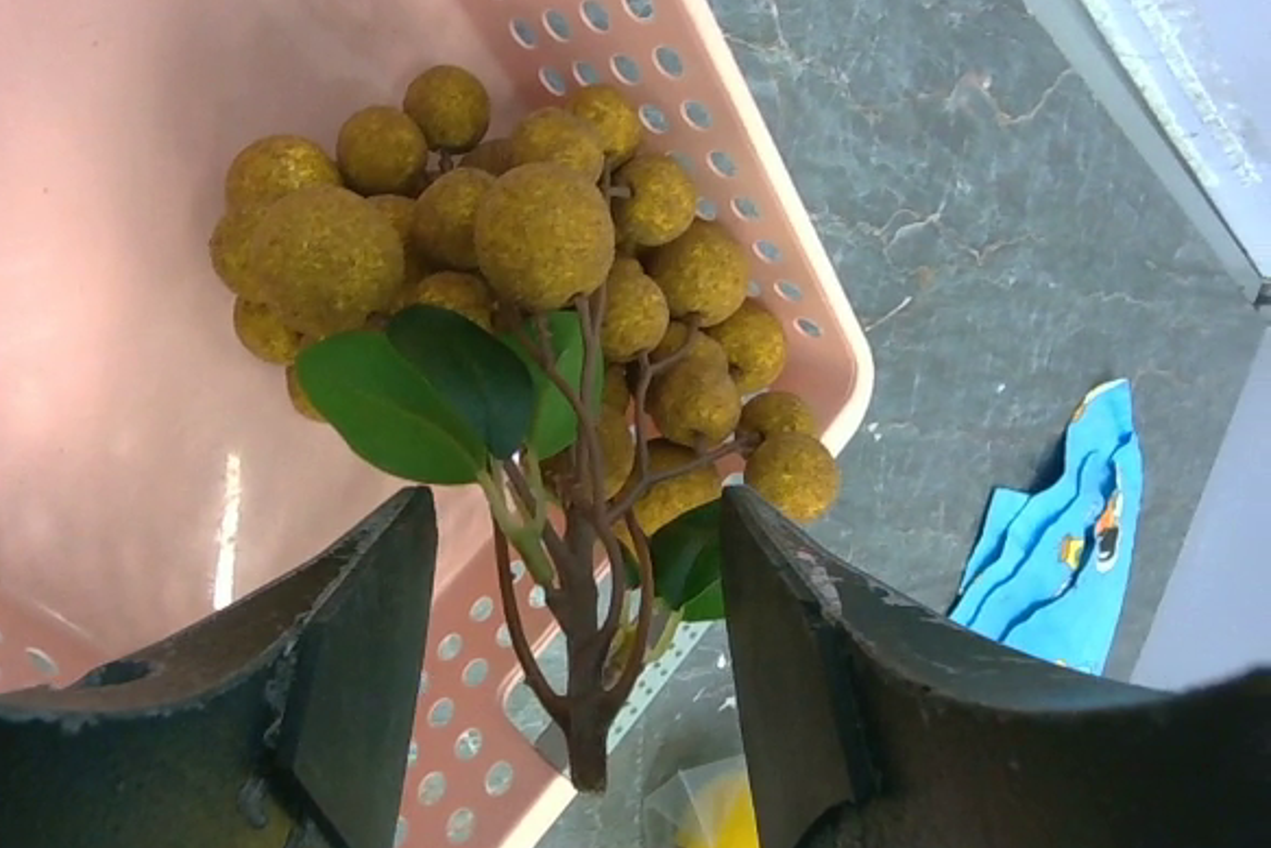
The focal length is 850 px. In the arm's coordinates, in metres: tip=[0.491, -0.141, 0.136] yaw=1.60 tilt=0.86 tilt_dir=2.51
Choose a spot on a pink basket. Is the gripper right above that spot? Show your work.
Pink basket: at (70, 267)
Going straight down, the gripper lands at: (560, 498)
Gap right in the picture ≈ -0.062 m
Gap up in the picture ≈ 0.037 m
Picture right, in the arm's axes = (cos(yaw), sin(yaw)) = (cos(1.60), sin(1.60)) = (-0.029, 1.000)
Picture up, in the arm's axes = (-sin(yaw), cos(yaw)) = (-1.000, -0.029)
Move = gap right * picture right + gap up * picture up = -0.062 * (-0.029, 1.000) + 0.037 * (-1.000, -0.029) = (-0.035, -0.063) m
Goal = tip + move = (0.491, -0.141) + (-0.035, -0.063) = (0.456, -0.204) m
Distance to move = sqrt((-0.035)^2 + (-0.063)^2) = 0.072 m
Lined up (within 0.02 m)? 0.072 >= 0.02, so no
